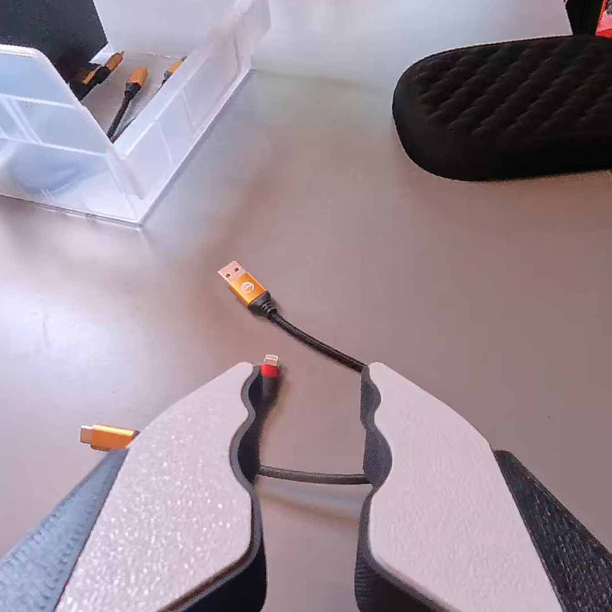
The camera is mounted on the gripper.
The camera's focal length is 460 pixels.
Looking through the camera, the spot at pixel x=117, y=474 is about 3.3 in away.
Of the spot at pixel x=83, y=492 and the spot at pixel x=528, y=397, the one farther from the camera is the spot at pixel x=528, y=397.
The distance between the lens and the spot at pixel x=120, y=157 is 10.4 in.
Seen from the camera, the spot at pixel x=243, y=157 lies at a depth of 13.7 in.
The spot at pixel x=117, y=474 lies at a distance from the spot at pixel x=415, y=555 of about 2.2 in.
From the look of it, the spot at pixel x=571, y=556 is 2.5 in from the camera.
